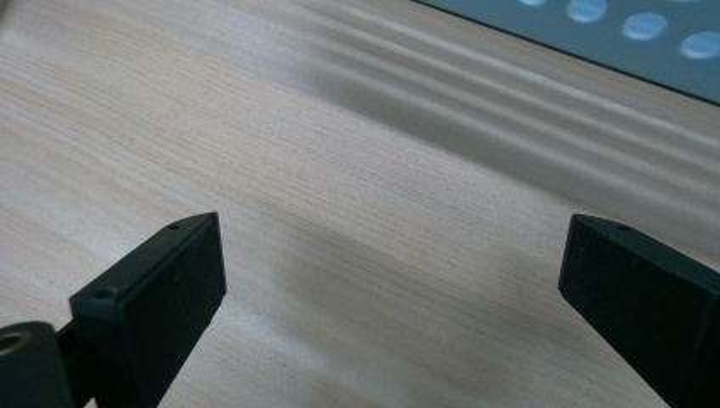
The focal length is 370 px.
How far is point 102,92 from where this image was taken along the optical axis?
13.9cm

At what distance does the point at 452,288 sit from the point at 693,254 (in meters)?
0.07

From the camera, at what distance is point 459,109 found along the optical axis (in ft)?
0.40

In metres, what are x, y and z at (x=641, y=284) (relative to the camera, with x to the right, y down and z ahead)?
(0.053, 0.015, 0.069)

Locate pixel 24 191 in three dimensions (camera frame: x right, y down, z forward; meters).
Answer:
(-0.124, -0.004, 0.135)

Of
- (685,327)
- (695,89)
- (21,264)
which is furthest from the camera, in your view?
(21,264)

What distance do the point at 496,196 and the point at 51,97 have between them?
0.17 meters

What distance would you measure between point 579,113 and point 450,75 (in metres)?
0.04

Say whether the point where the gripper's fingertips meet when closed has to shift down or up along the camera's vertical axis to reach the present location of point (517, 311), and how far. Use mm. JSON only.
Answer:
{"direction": "down", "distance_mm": 26}

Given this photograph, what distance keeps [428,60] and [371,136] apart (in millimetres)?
34

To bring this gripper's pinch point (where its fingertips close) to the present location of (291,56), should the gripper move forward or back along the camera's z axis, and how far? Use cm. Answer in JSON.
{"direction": "forward", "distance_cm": 2.1}

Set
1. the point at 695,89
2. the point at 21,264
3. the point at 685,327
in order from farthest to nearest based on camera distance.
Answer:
the point at 21,264 → the point at 695,89 → the point at 685,327

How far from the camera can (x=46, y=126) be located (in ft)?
0.46

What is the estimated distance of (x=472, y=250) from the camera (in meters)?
0.11

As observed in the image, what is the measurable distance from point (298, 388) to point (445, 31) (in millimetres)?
127

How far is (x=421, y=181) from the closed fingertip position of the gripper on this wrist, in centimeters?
1.9

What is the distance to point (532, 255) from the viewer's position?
0.11 meters

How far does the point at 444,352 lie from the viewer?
0.361ft

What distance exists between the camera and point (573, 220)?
85mm

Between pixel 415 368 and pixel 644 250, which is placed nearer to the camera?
pixel 644 250

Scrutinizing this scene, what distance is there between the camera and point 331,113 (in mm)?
127

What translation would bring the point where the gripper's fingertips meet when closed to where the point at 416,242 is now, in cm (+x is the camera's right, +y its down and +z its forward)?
(0.9, 0.6, 0.4)

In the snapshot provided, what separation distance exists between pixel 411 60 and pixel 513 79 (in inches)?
1.36

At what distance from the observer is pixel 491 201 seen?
4.58 inches

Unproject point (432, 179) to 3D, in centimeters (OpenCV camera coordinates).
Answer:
(2.4, -0.8, 12.0)

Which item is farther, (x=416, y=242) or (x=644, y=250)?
(x=416, y=242)

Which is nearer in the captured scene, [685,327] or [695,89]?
[685,327]
